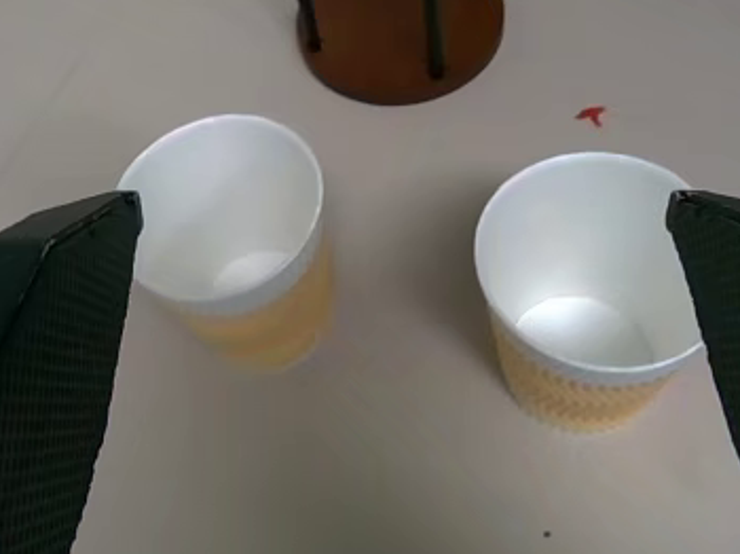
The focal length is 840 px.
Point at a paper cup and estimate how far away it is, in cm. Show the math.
Position in the image: (576, 254)
Opposite edges: (574, 156), (600, 427)
Span in pixels = sqrt((600 - 574)^2 + (427 - 156)^2) = 272 px
Real span ≈ 9.1 cm
Depth = focal length * real span / span in pixels = 840 * 9.1 / 272 = 28.1 cm
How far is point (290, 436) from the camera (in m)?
0.31
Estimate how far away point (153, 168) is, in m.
0.30
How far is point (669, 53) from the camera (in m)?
0.38
